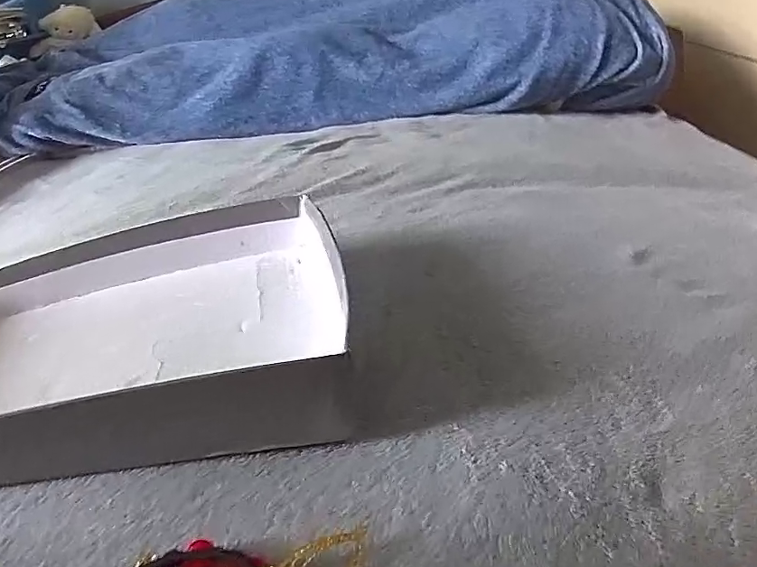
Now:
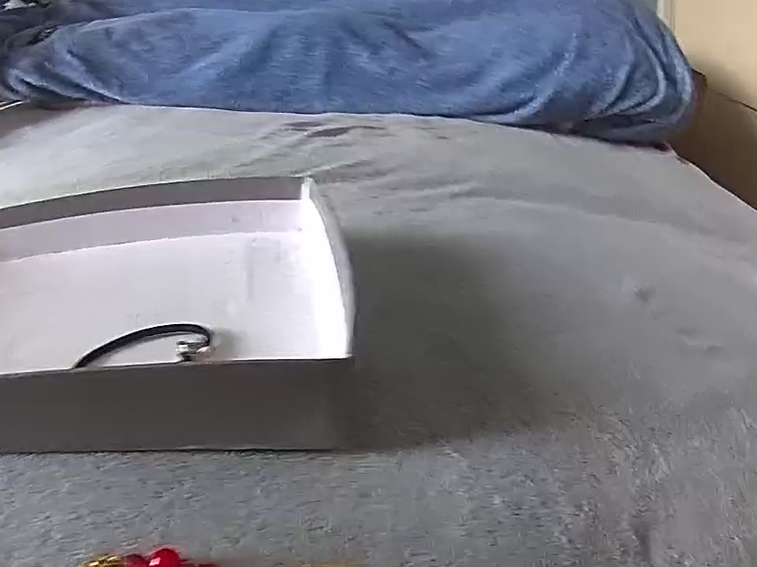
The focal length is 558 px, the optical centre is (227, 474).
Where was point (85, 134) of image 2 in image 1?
[94, 179]
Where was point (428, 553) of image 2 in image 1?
[441, 521]
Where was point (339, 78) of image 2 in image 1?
[330, 91]
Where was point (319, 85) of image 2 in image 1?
[312, 101]
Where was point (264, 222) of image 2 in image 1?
[270, 242]
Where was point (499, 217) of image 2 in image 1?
[494, 204]
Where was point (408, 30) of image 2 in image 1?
[388, 34]
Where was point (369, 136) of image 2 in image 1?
[364, 145]
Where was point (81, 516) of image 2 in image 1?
[124, 525]
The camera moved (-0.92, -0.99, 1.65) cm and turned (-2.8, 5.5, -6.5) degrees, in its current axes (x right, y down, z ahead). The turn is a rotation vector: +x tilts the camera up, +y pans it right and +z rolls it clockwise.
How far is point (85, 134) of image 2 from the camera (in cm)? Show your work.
In image 1: (94, 179)
Lens distortion: too large to triangulate
Estimated depth ≈ 62.8 cm
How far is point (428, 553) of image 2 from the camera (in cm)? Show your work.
In image 1: (441, 521)
Lens distortion: too large to triangulate
Estimated depth ≈ 15.2 cm
